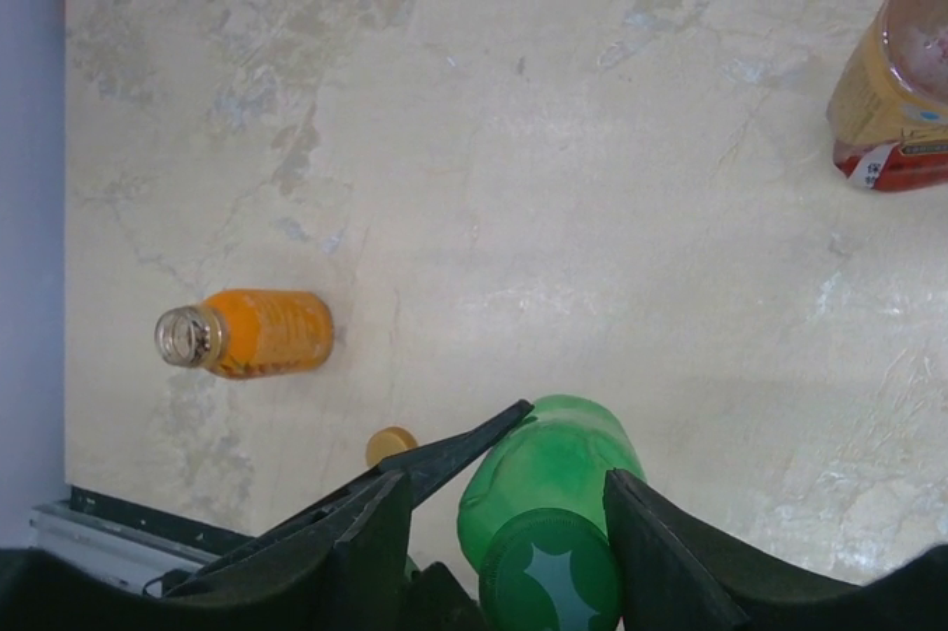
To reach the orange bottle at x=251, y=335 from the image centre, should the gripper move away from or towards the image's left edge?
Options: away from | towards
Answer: towards
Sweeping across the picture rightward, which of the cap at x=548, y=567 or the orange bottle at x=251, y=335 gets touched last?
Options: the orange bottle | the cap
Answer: the cap
